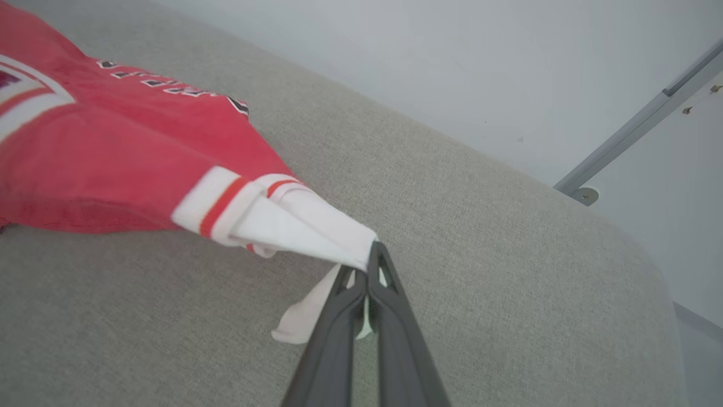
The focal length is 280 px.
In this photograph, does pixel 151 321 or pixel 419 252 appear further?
pixel 419 252

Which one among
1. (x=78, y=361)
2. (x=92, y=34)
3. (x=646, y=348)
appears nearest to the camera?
(x=78, y=361)

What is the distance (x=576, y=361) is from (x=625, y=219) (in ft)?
1.669

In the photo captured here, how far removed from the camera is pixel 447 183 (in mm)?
301

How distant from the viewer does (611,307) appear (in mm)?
266

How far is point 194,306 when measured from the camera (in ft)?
0.629

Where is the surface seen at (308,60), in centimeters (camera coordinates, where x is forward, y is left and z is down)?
(52.7, 9.7, -26.8)

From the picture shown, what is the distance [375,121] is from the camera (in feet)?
1.111

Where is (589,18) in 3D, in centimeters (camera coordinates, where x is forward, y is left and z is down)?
(33.2, -28.4, -22.7)

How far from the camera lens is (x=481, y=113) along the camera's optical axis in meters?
0.474

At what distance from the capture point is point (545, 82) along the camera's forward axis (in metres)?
0.403

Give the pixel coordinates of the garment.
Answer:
(123, 164)

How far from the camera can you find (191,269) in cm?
20.3

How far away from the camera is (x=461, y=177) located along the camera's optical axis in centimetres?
31.1

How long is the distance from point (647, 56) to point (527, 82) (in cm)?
13.8

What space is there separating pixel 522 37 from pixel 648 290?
346mm

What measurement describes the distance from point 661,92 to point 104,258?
68.2 cm

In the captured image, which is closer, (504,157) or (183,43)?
(183,43)
